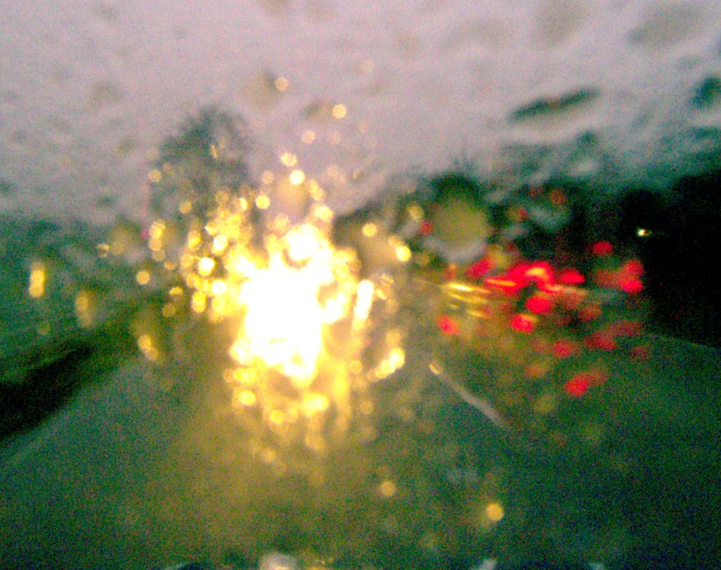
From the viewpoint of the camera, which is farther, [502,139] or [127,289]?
[127,289]

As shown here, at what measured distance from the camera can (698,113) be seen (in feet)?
72.4

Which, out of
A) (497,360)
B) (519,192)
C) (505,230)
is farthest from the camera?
(519,192)

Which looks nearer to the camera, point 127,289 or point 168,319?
point 168,319

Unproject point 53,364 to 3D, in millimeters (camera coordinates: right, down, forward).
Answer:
(-4299, 1110, 8101)

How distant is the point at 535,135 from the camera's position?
37.1 metres

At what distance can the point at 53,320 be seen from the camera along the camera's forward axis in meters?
30.2

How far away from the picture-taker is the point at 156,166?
38930 mm

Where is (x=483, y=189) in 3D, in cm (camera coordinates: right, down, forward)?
(668, -539, 3523)

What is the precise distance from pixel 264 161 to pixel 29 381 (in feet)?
121

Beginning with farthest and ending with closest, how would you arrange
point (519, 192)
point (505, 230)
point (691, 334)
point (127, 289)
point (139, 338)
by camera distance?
point (127, 289) > point (519, 192) > point (505, 230) > point (139, 338) > point (691, 334)

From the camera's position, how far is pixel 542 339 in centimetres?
799

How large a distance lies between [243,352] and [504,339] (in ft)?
12.9

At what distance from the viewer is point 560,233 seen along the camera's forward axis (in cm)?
2394

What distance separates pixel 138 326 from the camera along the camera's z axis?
13.3 m

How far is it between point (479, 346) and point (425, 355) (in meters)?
1.22

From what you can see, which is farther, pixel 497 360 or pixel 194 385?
pixel 497 360

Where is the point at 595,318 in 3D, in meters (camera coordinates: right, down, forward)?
(2.54, 0.35, 7.17)

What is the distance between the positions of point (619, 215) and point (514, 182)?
16.7 m

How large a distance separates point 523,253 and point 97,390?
2224 cm

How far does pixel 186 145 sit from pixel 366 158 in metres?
39.3

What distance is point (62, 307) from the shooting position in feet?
121

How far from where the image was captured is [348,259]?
64.6 metres
